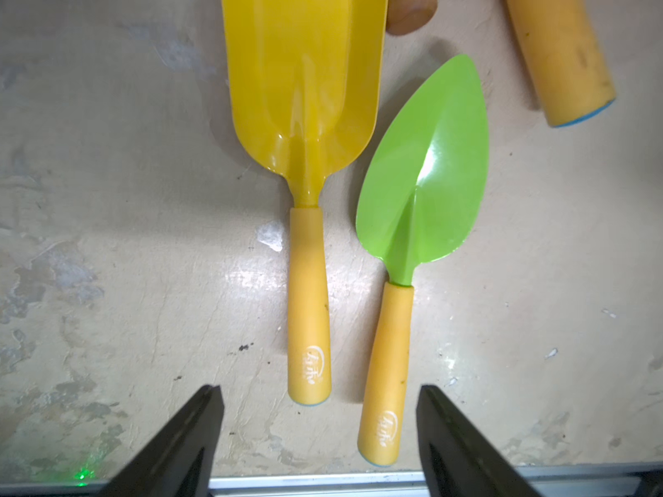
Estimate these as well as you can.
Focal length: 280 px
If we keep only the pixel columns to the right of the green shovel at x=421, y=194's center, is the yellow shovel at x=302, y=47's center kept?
no

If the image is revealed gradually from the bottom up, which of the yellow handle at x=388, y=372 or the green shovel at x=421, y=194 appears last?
the green shovel

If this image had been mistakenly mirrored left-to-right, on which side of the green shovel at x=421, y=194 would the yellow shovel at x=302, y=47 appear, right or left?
right

